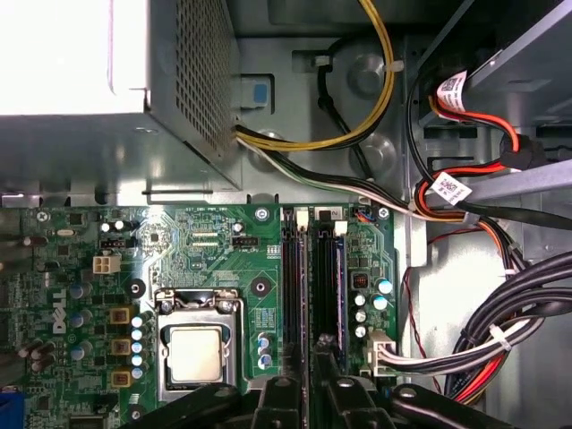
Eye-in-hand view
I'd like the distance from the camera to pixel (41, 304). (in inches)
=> 8 in.
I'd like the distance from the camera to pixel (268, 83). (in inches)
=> 9 in.
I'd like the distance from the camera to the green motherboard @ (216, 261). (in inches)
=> 8 in.
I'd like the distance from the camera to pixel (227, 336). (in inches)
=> 8 in.
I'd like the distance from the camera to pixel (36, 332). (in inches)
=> 8 in.
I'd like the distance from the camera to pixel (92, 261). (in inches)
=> 8 in.
